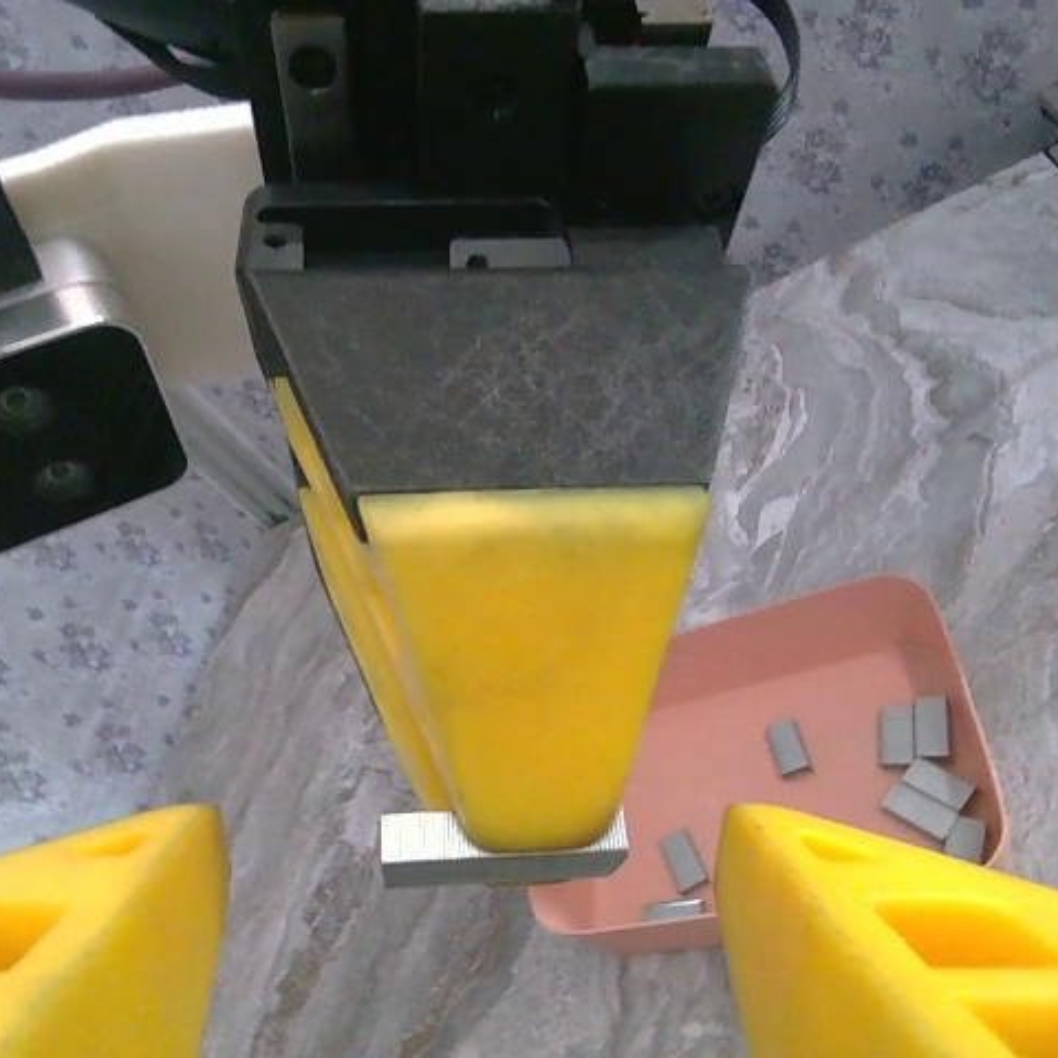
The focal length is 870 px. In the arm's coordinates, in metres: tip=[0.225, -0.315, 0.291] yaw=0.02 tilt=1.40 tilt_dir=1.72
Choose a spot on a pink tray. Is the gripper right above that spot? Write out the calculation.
Pink tray: pixel (847, 651)
Going straight down, the gripper lands at: (470, 855)
Gap right in the picture ≈ 0.017 m
Gap up in the picture ≈ 0.220 m
Picture right, in the arm's axes = (cos(yaw), sin(yaw)) = (cos(0.02), sin(0.02)) = (1.000, 0.020)
Picture up, in the arm's axes = (-sin(yaw), cos(yaw)) = (-0.020, 1.000)
Move = gap right × picture right + gap up × picture up = 0.017 × (1.000, 0.020) + 0.220 × (-0.020, 1.000) = (0.013, 0.220) m
Goal = tip + move = (0.225, -0.315) + (0.013, 0.220) = (0.238, -0.095) m
Distance to move = √(0.013² + 0.220²) = 0.220 m
Lined up (within 0.02 m)? 0.220 ≥ 0.02, so no
